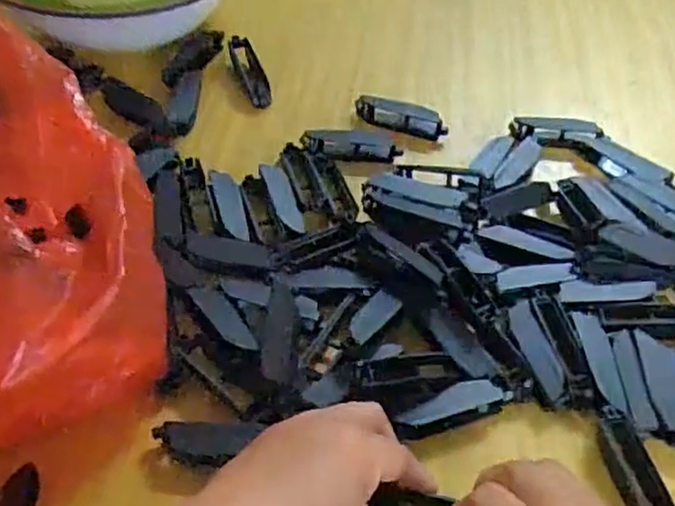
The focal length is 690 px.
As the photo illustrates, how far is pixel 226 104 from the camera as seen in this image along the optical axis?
0.554m

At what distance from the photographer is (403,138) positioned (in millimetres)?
540

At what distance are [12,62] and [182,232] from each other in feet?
0.458

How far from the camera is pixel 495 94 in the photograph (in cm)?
58.2

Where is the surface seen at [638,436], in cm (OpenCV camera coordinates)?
(16.5, 10.1, 37.8)

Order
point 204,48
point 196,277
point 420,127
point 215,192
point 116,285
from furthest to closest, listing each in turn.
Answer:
point 204,48
point 420,127
point 215,192
point 196,277
point 116,285

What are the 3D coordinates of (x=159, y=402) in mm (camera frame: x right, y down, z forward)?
(-100, 84, 387)

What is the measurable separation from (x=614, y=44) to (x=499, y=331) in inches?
14.60

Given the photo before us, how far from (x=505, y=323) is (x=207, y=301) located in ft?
0.588

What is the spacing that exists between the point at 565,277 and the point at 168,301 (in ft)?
0.819

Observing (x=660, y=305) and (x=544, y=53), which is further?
(x=544, y=53)

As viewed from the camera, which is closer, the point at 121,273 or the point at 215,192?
the point at 121,273

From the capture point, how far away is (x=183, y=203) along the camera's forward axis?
1.540ft

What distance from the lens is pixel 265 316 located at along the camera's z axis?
0.412 meters

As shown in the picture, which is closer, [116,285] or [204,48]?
[116,285]

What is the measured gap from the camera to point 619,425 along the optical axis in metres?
0.380

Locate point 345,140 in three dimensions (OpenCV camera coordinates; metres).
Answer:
(0.006, -0.087, 0.534)

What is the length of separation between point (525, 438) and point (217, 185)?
0.861 ft

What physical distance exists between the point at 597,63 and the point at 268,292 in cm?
39.3

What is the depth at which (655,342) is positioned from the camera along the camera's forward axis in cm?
41.4

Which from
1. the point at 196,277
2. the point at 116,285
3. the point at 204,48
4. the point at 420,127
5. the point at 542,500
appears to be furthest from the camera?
the point at 204,48

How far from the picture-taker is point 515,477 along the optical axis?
1.012 feet

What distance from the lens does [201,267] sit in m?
0.430
